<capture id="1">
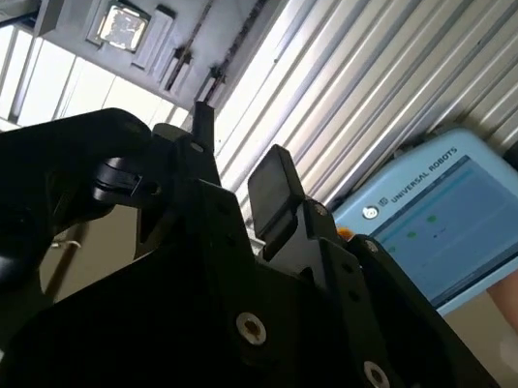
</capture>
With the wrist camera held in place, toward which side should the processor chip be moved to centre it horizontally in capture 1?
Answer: Right
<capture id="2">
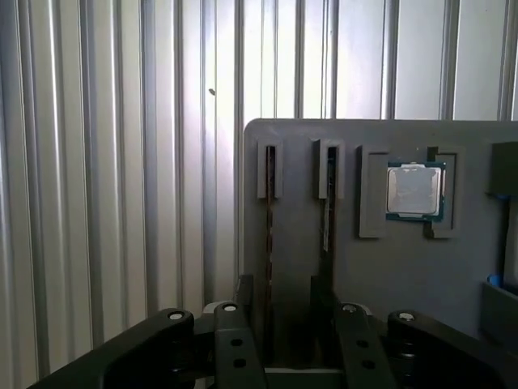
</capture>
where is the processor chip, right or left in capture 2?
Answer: Right
